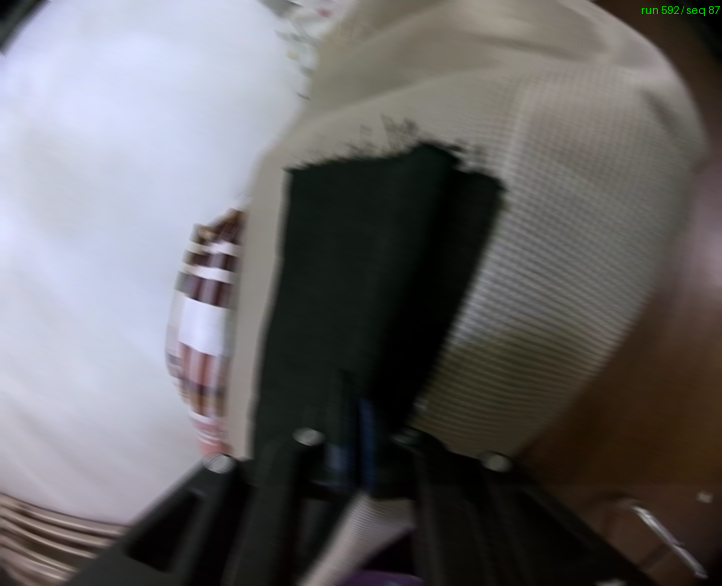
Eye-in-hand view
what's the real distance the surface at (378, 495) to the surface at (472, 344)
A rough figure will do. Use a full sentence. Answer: In the real scene, the surface at (378, 495) and the surface at (472, 344) are separated by 55 mm, point to point.
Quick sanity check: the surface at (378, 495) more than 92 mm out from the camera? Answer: Nope.
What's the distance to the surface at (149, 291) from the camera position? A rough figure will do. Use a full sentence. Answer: The range from the camera to the surface at (149, 291) is 536 mm.
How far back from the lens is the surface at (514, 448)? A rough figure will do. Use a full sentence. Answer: The distance from the camera to the surface at (514, 448) is 98 mm.
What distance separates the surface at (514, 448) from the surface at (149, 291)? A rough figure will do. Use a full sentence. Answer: Measured in 3D, the distance from the surface at (514, 448) to the surface at (149, 291) is 706 mm.
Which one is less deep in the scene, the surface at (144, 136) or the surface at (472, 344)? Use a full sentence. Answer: Depth-wise, of the surface at (144, 136) and the surface at (472, 344), the nearer is the surface at (472, 344).
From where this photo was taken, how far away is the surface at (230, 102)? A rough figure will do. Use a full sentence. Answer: In camera coordinates, the surface at (230, 102) has a depth of 499 mm.
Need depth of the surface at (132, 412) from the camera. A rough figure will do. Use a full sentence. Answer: The distance between the camera and the surface at (132, 412) comes out to 570 mm.
